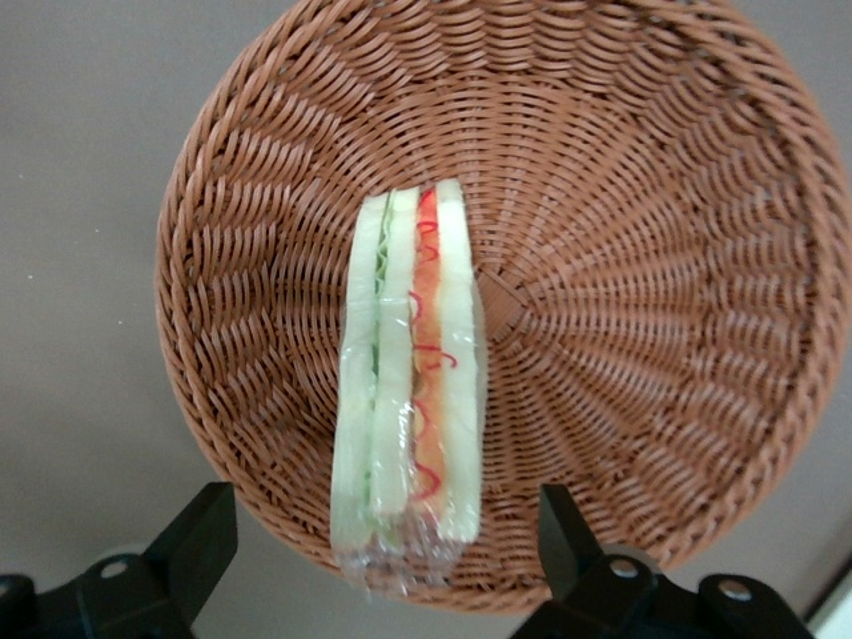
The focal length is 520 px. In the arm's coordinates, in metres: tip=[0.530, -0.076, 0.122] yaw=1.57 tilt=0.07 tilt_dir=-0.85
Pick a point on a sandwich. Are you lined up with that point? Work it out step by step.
Sandwich: at (410, 386)
Going straight down, the gripper lands at: (392, 488)
Offset right in the picture: about 0.005 m
Offset up in the picture: about 0.027 m
Picture right, in the arm's axes = (cos(yaw), sin(yaw)) = (cos(1.57), sin(1.57)) = (0.001, 1.000)
Picture up, in the arm's axes = (-sin(yaw), cos(yaw)) = (-1.000, 0.001)
Move = offset right * picture right + offset up * picture up = 0.005 * (0.001, 1.000) + 0.027 * (-1.000, 0.001) = (-0.027, 0.005) m
New position = tip + move = (0.530, -0.076) + (-0.027, 0.005) = (0.503, -0.071) m
Distance to move = sqrt((-0.027)^2 + 0.005^2) = 0.027 m
Lined up (within 0.02 m)? 0.027 >= 0.02, so no
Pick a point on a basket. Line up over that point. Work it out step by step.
Basket: at (639, 200)
Going straight down, the gripper lands at: (392, 488)
Offset right in the picture: about 0.108 m
Offset up in the picture: about 0.091 m
Picture right, in the arm's axes = (cos(yaw), sin(yaw)) = (cos(1.57), sin(1.57)) = (0.001, 1.000)
Picture up, in the arm's axes = (-sin(yaw), cos(yaw)) = (-1.000, 0.001)
Move = offset right * picture right + offset up * picture up = 0.108 * (0.001, 1.000) + 0.091 * (-1.000, 0.001) = (-0.091, 0.108) m
New position = tip + move = (0.530, -0.076) + (-0.091, 0.108) = (0.439, 0.032) m
Distance to move = sqrt((-0.091)^2 + 0.108^2) = 0.141 m
Lined up to begin with (within 0.02 m)? 0.141 >= 0.02, so no
